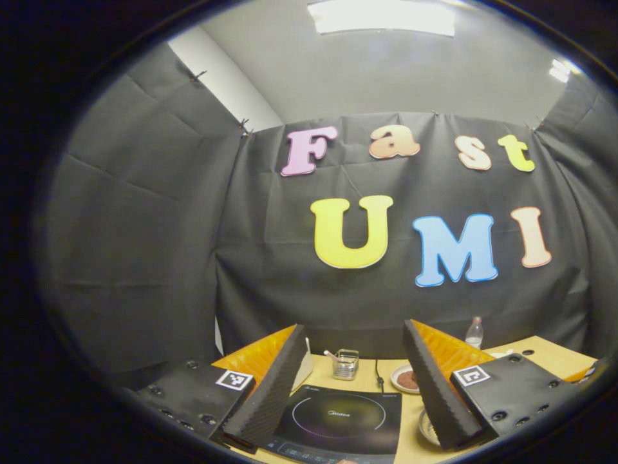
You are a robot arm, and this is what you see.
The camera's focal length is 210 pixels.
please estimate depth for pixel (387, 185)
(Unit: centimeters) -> 82.6 cm.
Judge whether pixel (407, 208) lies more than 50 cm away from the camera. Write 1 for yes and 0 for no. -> 1
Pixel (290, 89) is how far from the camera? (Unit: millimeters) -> 1946 mm.
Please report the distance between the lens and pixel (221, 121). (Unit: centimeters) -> 108.0 cm.
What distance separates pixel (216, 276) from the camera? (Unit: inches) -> 36.5 in.
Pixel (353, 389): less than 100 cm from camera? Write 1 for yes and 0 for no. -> 1
